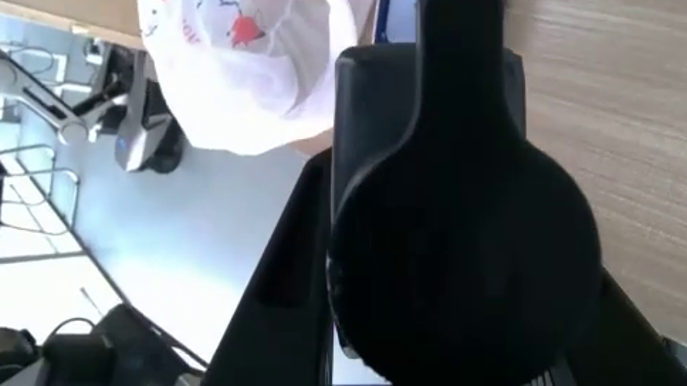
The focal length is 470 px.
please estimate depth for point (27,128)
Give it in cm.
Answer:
349.0 cm, roughly.
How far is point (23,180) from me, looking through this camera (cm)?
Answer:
About 338.2 cm.
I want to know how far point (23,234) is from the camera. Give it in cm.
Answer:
Somewhere near 302.7 cm.
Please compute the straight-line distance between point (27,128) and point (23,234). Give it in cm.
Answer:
Roughly 91.6 cm.
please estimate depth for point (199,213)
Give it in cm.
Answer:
It's 213.5 cm away.
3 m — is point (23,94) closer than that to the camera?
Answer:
yep
